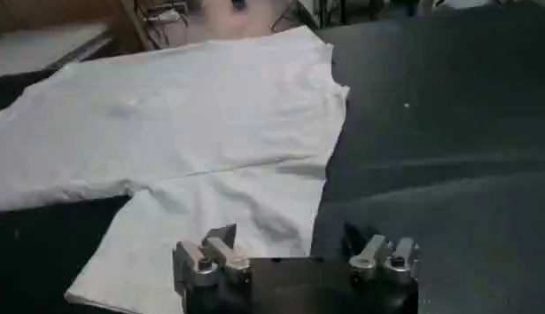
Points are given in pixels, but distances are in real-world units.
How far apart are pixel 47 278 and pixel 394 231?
309 mm

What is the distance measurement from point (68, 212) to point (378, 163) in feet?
1.134

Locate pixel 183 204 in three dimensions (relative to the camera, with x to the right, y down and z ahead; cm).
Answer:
(-8.7, 4.6, 28.4)

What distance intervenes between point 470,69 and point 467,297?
1.121ft

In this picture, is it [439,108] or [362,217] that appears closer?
[362,217]

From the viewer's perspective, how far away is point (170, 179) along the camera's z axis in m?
0.320

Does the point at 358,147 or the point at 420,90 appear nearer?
the point at 358,147

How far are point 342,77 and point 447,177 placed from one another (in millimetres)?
246

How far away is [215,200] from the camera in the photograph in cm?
28.1

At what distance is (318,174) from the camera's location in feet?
0.943

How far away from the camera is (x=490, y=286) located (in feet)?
0.605

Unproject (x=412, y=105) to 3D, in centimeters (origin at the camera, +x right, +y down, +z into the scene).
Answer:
(17.6, -6.4, 35.9)

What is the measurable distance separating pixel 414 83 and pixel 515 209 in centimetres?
22.8

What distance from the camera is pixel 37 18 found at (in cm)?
136.1

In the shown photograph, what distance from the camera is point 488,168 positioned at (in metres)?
0.259

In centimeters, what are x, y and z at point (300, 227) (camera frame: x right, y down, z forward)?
(2.3, 5.8, 23.7)

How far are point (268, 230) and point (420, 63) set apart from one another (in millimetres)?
370

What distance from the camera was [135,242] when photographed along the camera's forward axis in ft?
0.860

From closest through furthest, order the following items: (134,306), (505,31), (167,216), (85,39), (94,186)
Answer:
(134,306), (167,216), (94,186), (505,31), (85,39)

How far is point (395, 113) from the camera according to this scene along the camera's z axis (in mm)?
355

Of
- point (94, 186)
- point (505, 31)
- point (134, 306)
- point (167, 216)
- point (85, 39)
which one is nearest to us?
point (134, 306)

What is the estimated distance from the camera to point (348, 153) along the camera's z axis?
12.35 inches

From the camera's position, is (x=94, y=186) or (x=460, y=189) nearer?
(x=460, y=189)
